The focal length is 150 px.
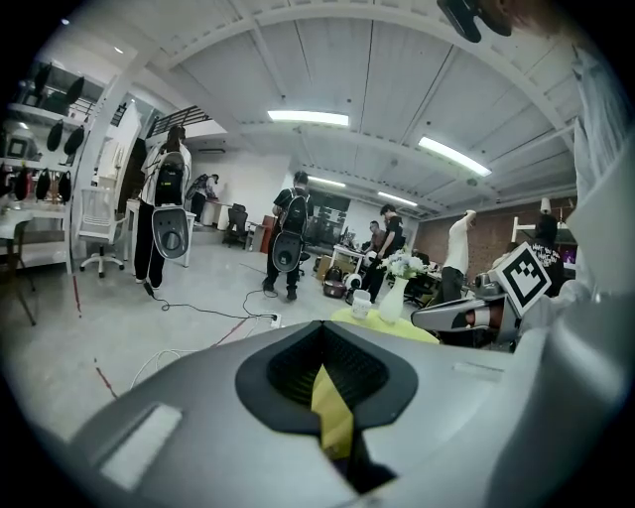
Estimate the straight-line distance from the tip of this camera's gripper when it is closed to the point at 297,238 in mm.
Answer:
1662

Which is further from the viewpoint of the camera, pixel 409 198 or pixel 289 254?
pixel 409 198

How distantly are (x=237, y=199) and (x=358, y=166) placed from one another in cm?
341.8

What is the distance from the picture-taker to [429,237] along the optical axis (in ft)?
14.754

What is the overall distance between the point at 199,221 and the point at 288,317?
3932 millimetres

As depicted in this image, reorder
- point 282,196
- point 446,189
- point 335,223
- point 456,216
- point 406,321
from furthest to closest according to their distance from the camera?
1. point 335,223
2. point 456,216
3. point 446,189
4. point 282,196
5. point 406,321

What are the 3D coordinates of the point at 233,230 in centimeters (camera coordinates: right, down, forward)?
(-211.5, -48.8, 334.9)

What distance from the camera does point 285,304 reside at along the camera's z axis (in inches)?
68.15

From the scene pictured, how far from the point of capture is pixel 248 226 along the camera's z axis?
357.5 centimetres

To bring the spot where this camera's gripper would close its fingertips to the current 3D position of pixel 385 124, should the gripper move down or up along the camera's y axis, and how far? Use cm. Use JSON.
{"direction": "up", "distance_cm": 200.3}

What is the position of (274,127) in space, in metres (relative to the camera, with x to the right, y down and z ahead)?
(-0.912, -2.444, 2.410)

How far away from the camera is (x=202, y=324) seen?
0.945 m

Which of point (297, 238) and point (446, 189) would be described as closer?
point (297, 238)

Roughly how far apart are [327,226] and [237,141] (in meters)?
3.906

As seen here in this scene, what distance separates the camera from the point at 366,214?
202.57 inches

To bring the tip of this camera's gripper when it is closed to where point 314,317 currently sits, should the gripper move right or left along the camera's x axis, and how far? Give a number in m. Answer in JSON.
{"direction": "left", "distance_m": 0.081}

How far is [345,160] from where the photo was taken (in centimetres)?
336.0

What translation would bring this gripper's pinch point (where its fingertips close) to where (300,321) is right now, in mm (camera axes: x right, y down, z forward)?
(-218, 688, 1352)

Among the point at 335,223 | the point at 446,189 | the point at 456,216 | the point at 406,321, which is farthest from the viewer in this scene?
the point at 335,223

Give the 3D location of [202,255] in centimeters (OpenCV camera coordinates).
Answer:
(-211.7, 8.8, 230.2)

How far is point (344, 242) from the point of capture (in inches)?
143.92

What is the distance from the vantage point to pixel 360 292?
615mm

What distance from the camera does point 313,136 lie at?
2.485 meters

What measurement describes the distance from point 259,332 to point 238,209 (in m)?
2.968

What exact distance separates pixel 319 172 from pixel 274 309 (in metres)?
4.103

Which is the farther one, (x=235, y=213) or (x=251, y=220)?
(x=251, y=220)

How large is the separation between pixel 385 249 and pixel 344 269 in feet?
2.770
